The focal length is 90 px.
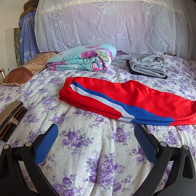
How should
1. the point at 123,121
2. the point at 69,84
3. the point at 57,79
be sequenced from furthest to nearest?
the point at 57,79 → the point at 69,84 → the point at 123,121

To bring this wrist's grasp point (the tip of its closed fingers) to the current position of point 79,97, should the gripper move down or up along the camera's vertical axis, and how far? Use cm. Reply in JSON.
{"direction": "up", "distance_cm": 3.7}

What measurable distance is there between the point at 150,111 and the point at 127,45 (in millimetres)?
721

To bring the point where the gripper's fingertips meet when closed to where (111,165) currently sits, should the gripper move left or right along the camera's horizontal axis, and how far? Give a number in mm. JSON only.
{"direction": "right", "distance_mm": 27}

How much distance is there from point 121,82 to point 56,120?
0.31 meters

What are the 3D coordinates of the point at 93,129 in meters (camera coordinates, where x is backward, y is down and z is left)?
(-0.192, 0.068, 0.010)

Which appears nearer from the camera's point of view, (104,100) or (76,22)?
(104,100)

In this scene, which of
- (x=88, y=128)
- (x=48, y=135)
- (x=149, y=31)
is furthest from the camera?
(x=149, y=31)

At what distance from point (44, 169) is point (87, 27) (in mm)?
967

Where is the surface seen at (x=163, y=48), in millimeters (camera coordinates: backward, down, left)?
(-581, -437, -582)

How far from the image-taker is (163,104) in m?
0.26

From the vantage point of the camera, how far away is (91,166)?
0.13 meters

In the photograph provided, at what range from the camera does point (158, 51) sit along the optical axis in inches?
24.43

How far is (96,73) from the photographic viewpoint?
1.539 ft

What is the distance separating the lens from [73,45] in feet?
2.66

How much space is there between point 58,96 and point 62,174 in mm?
261

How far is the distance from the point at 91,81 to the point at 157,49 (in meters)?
0.72

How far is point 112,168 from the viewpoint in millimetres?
126

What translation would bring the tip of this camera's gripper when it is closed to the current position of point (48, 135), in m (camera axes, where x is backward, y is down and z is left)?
(0.051, 0.002, 0.047)

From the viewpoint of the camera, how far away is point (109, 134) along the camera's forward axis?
18.8cm

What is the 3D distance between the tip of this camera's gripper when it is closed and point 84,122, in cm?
8.2

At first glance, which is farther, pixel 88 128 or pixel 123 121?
pixel 123 121

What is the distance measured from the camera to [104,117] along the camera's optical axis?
0.741 ft

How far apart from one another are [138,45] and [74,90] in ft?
2.42

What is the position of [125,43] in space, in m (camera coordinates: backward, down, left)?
(-0.715, -0.500, -0.255)

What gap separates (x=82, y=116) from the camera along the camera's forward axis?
0.22 metres

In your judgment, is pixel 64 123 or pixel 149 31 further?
pixel 149 31
